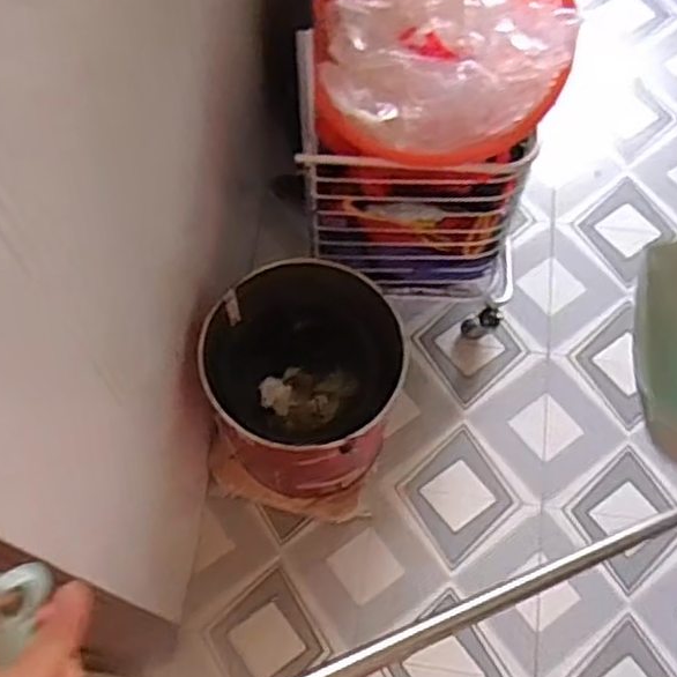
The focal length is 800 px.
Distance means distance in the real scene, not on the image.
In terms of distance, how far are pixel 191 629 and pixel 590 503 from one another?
0.744m

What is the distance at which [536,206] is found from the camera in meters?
1.701

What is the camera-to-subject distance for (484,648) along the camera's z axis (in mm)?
1360

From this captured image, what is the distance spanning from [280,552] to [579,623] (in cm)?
53.0

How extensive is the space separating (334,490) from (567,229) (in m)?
0.758

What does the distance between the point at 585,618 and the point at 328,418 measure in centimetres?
56.9

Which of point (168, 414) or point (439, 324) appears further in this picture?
point (439, 324)

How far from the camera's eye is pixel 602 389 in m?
1.538

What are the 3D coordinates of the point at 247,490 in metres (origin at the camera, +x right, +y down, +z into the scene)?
(-0.160, 0.268, 1.404)

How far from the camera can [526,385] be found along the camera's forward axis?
1559 mm

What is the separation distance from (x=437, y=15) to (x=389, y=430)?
2.418 feet

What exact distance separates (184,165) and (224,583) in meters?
0.702

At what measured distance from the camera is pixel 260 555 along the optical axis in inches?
54.70

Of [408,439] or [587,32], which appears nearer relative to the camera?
[408,439]

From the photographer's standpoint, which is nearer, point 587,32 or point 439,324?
point 439,324

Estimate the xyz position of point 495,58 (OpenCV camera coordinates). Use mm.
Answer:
(197, -353, 1040)

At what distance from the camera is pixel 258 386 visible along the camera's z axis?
1.345 m

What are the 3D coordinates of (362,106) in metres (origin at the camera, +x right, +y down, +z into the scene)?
(0.028, -0.280, 0.990)

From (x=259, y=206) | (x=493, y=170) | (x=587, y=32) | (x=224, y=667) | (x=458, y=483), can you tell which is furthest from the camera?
(x=587, y=32)

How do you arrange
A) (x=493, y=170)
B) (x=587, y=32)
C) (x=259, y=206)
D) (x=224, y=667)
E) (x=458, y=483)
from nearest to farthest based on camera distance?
1. (x=493, y=170)
2. (x=224, y=667)
3. (x=458, y=483)
4. (x=259, y=206)
5. (x=587, y=32)

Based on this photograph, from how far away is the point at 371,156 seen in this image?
1044 mm

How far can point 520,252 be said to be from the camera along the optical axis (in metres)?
1.671

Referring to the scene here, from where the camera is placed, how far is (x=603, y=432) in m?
1.517
